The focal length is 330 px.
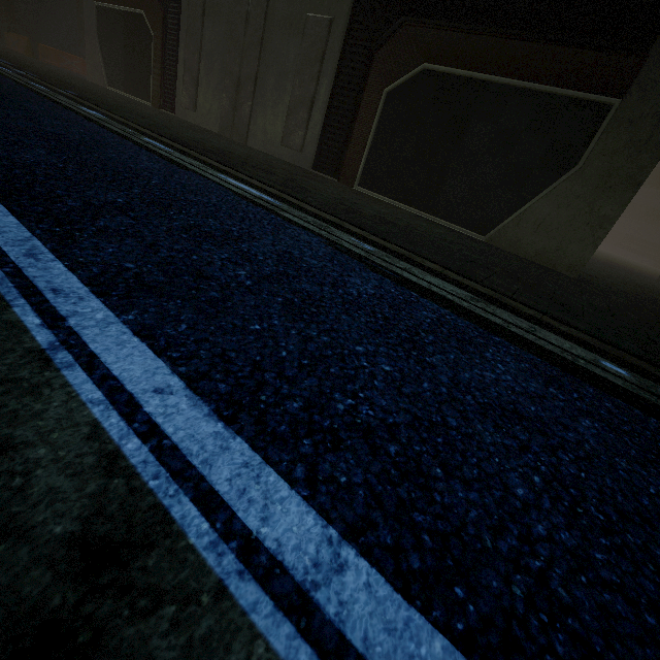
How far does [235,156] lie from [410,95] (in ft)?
15.7

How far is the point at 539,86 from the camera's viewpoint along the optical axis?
6965mm

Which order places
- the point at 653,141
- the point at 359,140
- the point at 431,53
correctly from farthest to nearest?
the point at 359,140
the point at 431,53
the point at 653,141

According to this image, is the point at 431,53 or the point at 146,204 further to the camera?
the point at 431,53

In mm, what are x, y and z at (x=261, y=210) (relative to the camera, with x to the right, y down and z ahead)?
(-876, -1521, 4215)

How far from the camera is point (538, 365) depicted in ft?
8.45

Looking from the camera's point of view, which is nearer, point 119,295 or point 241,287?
point 119,295

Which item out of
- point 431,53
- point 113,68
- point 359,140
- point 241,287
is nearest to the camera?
point 241,287

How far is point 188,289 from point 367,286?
156 centimetres

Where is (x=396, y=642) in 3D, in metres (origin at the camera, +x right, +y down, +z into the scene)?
(0.16, 0.76, 0.81)

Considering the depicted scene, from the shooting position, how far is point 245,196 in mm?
4680

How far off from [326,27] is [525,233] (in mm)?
7955

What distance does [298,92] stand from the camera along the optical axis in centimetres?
1026

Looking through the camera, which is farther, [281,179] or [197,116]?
[197,116]

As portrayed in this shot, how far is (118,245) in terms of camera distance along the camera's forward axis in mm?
2178

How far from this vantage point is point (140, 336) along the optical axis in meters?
1.48

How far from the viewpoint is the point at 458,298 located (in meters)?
3.49

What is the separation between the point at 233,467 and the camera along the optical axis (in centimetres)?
107

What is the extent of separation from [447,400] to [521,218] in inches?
303

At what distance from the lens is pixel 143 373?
4.26 ft

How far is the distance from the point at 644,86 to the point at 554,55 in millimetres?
1762

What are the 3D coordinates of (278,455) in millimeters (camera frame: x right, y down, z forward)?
(-180, 442, 1164)

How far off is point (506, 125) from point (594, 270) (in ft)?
19.8
